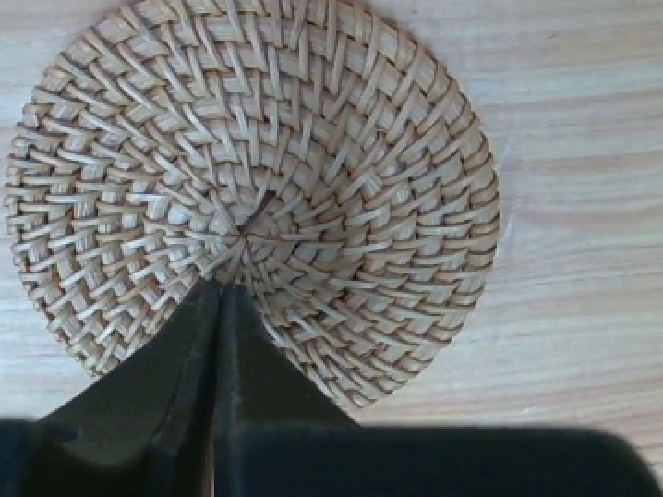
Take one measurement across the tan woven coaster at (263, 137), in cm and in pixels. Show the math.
Physical size ≈ 9.7 cm
Opposite edges: (11, 155), (497, 219)
Size in pixels = √((497 − 11)² + (219 − 155)²) = 490 px
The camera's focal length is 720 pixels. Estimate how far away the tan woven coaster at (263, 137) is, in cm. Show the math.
Depth = focal length × physical size ÷ size in pixels = 720 × 9.7 ÷ 490 = 14.3 cm
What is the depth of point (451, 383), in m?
0.162
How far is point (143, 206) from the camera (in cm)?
14.4
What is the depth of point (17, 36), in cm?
14.0
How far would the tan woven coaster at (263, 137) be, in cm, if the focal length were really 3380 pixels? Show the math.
Depth = focal length × physical size ÷ size in pixels = 3380 × 9.7 ÷ 490 = 66.9 cm
